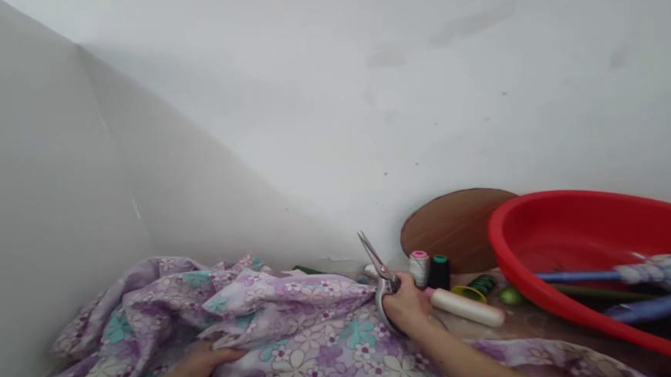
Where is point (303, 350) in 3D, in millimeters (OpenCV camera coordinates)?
(-43, 304, 297)

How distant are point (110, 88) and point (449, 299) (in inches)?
38.17

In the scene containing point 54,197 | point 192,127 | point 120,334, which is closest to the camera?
point 120,334

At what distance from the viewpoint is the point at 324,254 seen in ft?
2.137

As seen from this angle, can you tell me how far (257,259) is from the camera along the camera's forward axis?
55.9cm

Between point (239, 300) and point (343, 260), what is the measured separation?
388 millimetres

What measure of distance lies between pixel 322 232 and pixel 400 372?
16.06 inches

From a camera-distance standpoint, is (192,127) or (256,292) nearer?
(256,292)

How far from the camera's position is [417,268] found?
1.765 feet

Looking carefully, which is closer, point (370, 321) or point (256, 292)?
point (256, 292)

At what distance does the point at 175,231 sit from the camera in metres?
0.653

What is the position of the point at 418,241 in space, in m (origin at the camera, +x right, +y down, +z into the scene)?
(0.189, 0.166, 0.573)

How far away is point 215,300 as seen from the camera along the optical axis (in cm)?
30.0

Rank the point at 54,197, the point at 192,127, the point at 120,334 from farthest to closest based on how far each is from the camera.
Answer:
the point at 54,197 → the point at 192,127 → the point at 120,334

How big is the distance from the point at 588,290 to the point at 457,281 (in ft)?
0.631

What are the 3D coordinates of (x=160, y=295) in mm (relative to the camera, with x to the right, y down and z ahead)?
(-306, 247, 352)

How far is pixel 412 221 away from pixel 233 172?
0.467 metres

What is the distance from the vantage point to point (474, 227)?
1.910ft

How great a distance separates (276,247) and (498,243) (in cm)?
50.2

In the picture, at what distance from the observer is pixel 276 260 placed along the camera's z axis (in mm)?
669

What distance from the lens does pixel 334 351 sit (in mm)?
313

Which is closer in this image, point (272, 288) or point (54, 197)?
point (272, 288)

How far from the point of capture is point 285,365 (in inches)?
10.62
